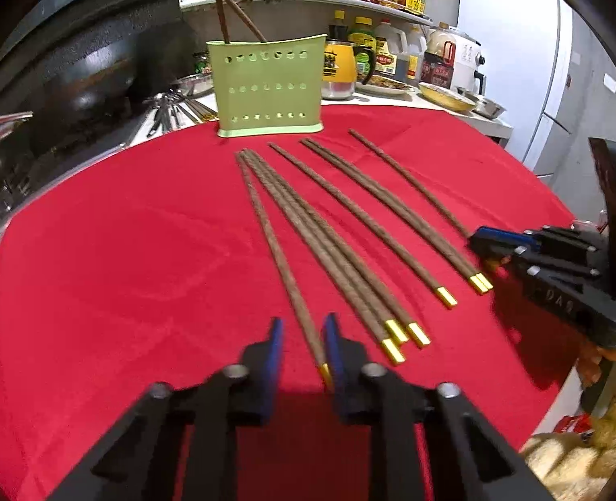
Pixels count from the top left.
- the surface at <436, 88> minus the surface at <195, 398> depth: 485 millimetres
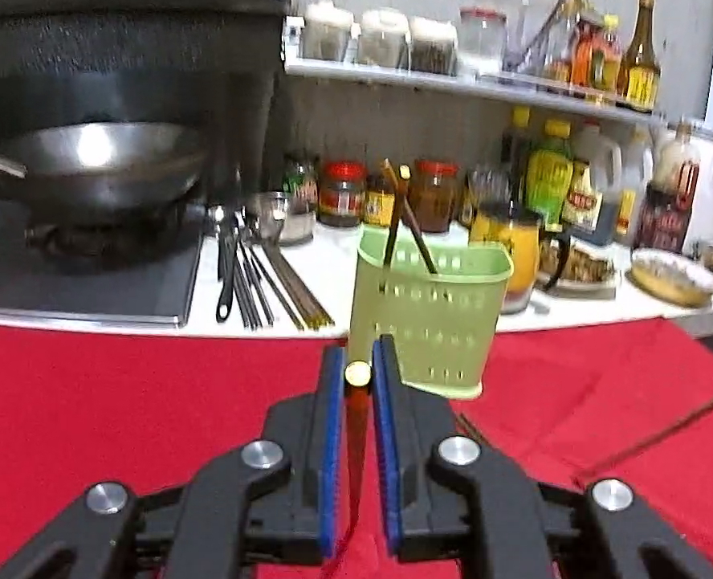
- the surface at <256, 320> minus the surface at <88, 347> depth: 104 millimetres
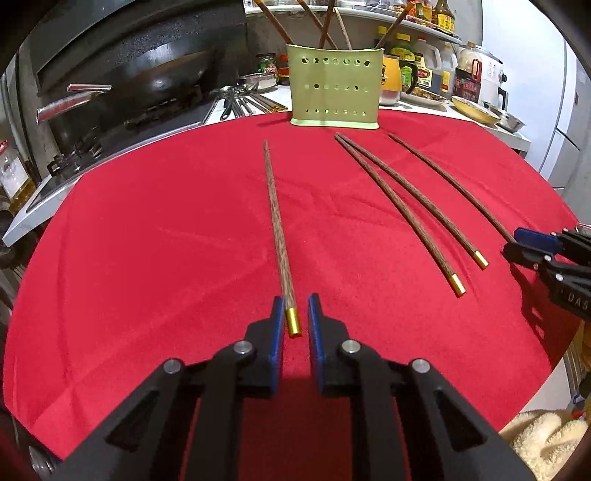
- the surface at <402, 331> minus the surface at <251, 441> depth: 36 millimetres
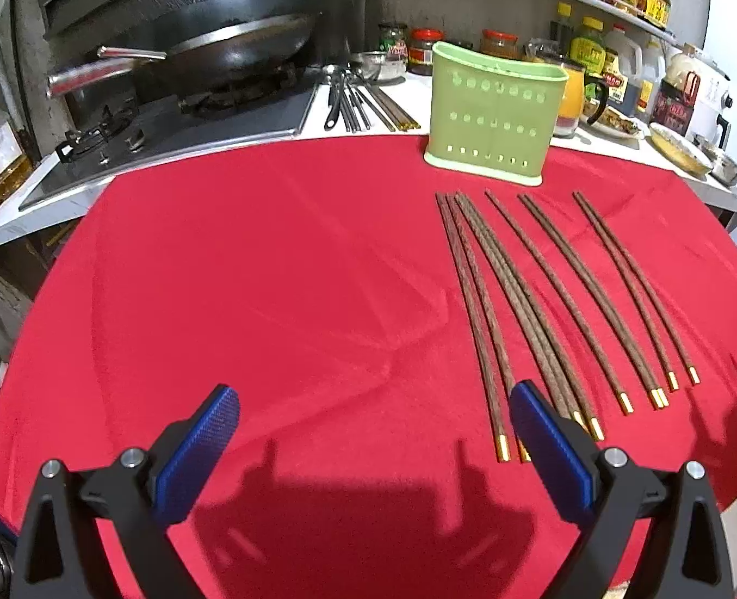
- the surface at <561, 139> minus the surface at <336, 341> depth: 218 millimetres
